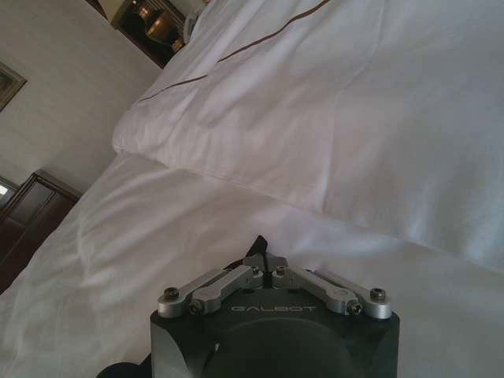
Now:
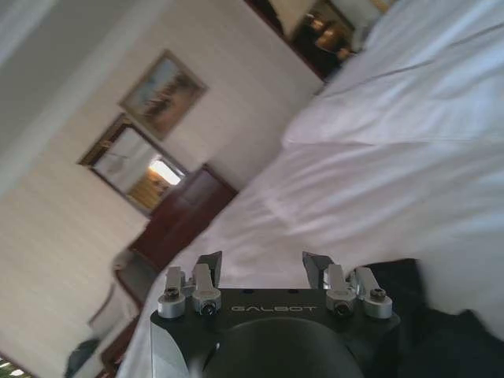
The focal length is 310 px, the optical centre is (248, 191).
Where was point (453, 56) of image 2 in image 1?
[218, 74]
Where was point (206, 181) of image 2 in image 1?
[41, 195]
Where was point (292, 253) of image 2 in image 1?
[72, 322]
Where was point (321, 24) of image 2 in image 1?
[147, 13]
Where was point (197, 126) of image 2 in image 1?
[18, 128]
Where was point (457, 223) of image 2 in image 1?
hidden
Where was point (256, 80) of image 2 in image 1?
[89, 71]
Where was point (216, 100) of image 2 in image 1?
[41, 95]
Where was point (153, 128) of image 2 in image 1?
out of view
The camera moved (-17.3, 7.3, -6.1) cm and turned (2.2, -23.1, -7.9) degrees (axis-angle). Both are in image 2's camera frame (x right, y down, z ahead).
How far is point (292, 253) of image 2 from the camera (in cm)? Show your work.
Same point in image 1: (72, 322)
Lens distortion: small
Without the rotation = (72, 322) rotated by (-2.2, 23.1, 7.9) degrees = (197, 303)
Parallax in x = 197 - 292 = -95 px
Pixels from centre = 197 - 248 = -51 px
Depth = (focal length * move right - pixels from centre * move ahead) / parallax = (310 * (-17.3) - (-51) * (-6.1)) / (-95) = (-5363 - 311.1) / (-95) = -5674.1 / (-95) = 59.7 cm
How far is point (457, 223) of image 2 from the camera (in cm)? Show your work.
Same point in image 1: hidden, so can't triangulate
Depth ≈ 31.2 cm
